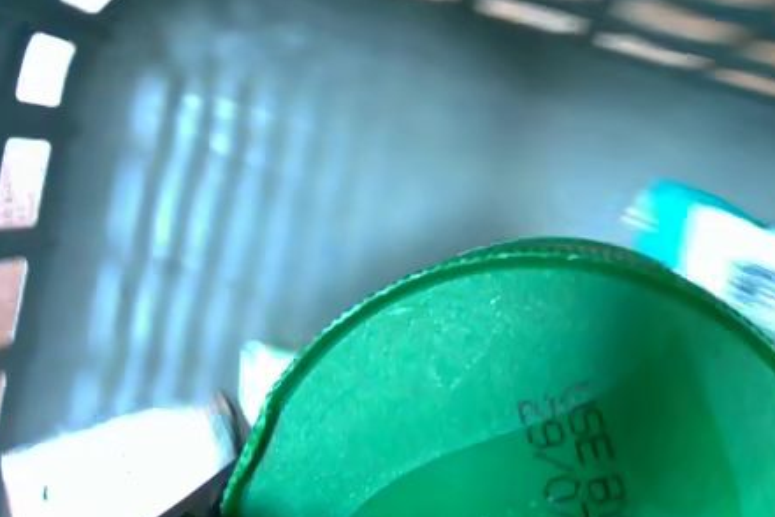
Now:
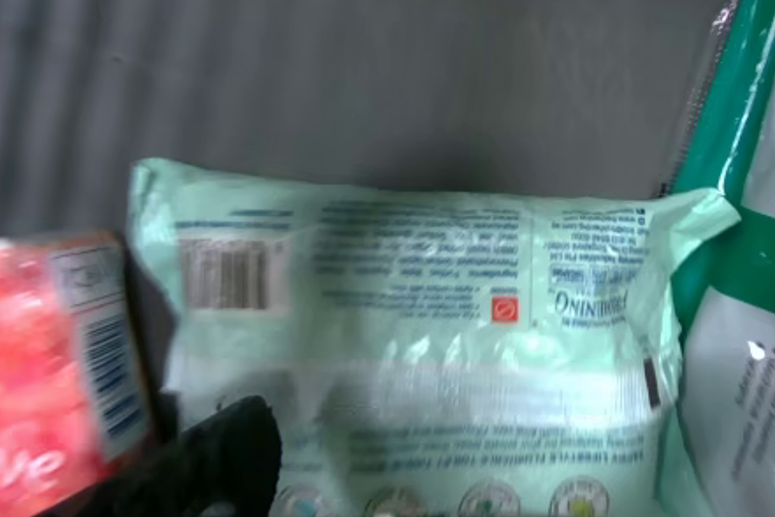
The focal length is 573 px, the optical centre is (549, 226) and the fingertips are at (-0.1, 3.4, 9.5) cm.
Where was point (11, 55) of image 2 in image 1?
[160, 279]
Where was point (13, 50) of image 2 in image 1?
[160, 275]
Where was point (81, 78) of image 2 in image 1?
[204, 288]
